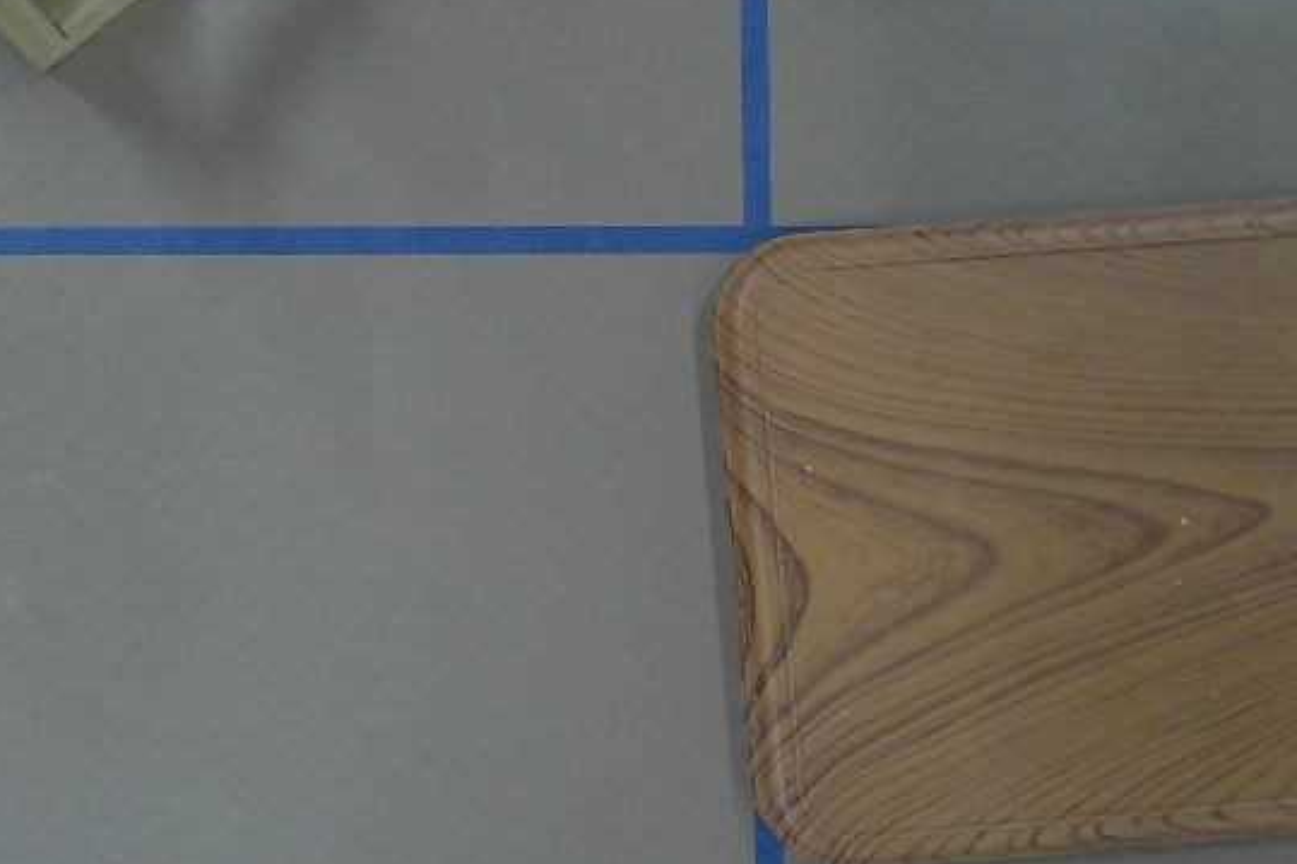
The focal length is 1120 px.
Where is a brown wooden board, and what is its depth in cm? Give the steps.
Position in the image: (1011, 439)
Opposite edges: (1002, 224), (1045, 853)
Span in the image = √((1045 - 1002)² + (853 - 224)²) = 630 px
Actual span ≈ 21.4 cm
Distance = focal length · actual span / span in the image = 1120 · 21.4 / 630 = 38.0 cm
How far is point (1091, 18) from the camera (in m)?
0.406
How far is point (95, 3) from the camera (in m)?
0.390
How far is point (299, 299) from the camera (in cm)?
39.9
